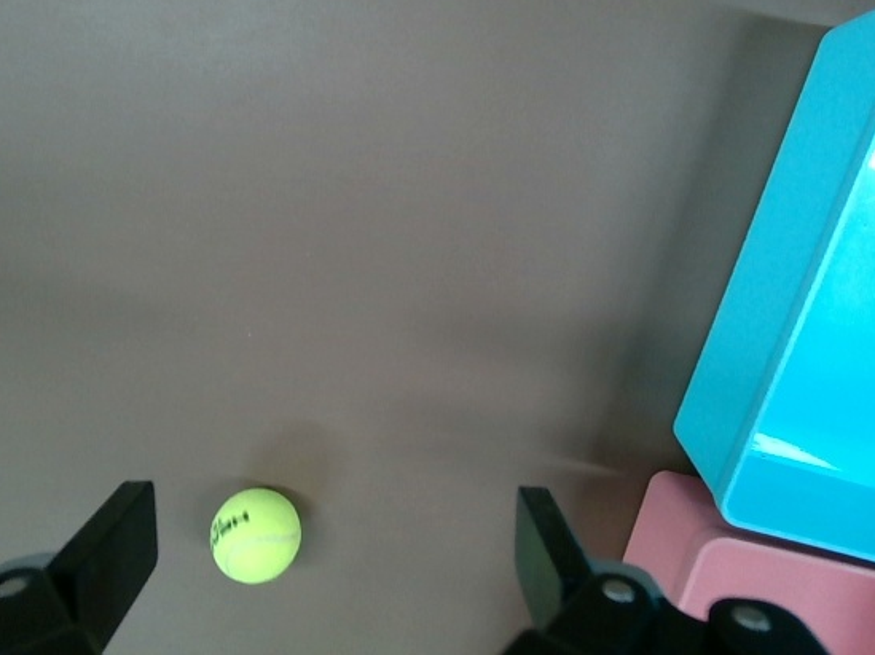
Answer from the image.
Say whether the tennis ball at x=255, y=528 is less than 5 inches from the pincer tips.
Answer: no
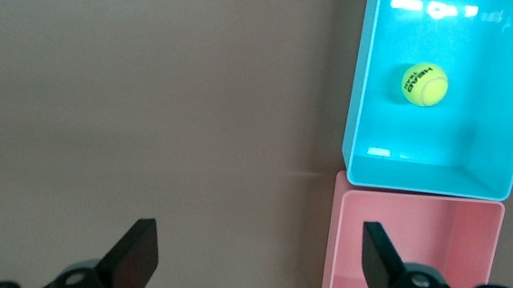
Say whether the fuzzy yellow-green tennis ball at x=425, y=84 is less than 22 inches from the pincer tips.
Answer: yes
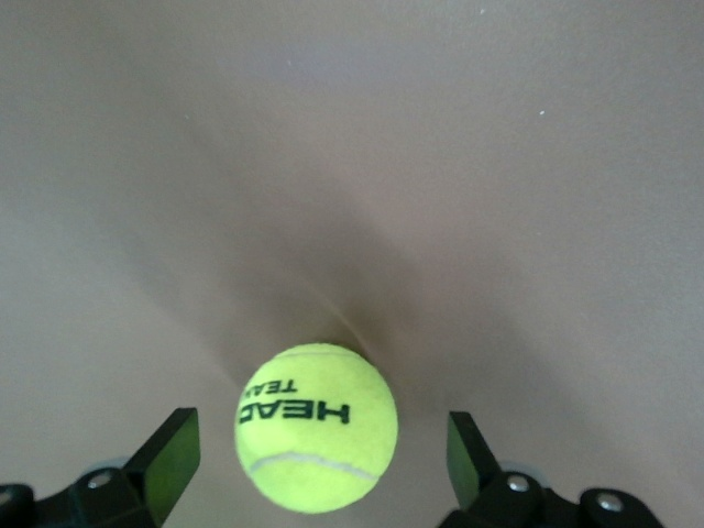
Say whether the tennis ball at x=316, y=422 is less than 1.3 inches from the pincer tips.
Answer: yes
